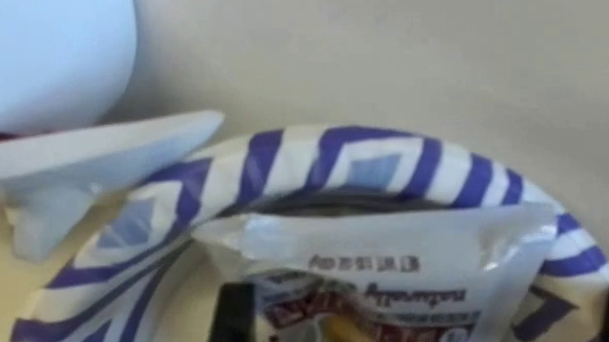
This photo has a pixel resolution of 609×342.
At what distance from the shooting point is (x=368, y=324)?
16.7cm

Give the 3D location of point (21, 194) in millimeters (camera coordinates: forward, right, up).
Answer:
(135, -51, -4)

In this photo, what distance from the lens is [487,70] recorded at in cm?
16.7

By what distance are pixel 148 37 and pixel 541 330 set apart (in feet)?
0.39

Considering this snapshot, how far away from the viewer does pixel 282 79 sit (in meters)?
0.18

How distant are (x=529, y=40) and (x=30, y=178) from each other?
0.10m

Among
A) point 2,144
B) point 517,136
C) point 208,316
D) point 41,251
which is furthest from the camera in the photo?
point 208,316

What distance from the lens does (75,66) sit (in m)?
0.16

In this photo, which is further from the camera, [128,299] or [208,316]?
[208,316]

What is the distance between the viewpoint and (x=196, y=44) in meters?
0.19

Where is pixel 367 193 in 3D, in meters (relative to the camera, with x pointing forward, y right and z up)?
(0.155, 0.013, -0.005)

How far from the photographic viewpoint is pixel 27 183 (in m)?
0.13

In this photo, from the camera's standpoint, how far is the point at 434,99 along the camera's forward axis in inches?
6.84

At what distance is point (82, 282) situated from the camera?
0.502 feet

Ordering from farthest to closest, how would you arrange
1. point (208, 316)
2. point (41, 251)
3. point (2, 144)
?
1. point (208, 316)
2. point (41, 251)
3. point (2, 144)

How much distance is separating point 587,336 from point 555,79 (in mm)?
58

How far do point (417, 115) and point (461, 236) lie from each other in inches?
1.48

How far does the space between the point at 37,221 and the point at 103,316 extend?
35mm

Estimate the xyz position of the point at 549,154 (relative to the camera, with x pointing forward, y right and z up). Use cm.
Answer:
(17.2, 5.5, 0.3)

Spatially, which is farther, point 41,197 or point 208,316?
point 208,316

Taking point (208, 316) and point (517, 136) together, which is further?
point (208, 316)

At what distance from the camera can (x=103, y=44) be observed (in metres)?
0.17
